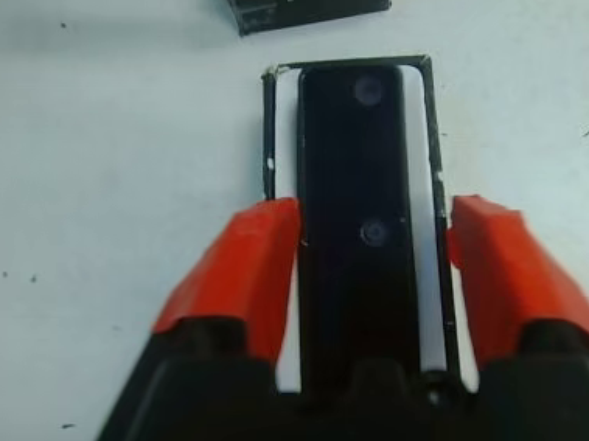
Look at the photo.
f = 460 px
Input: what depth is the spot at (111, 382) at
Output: 14.1 centimeters
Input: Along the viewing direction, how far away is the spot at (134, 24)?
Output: 18.5 centimeters
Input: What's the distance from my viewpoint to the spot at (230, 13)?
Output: 18.0 centimeters
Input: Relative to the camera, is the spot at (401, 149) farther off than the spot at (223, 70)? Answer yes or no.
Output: no
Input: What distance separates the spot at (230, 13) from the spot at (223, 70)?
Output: 2.5 centimeters
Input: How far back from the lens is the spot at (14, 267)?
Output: 15.9 centimeters
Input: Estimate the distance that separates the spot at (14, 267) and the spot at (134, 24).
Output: 9.4 centimeters
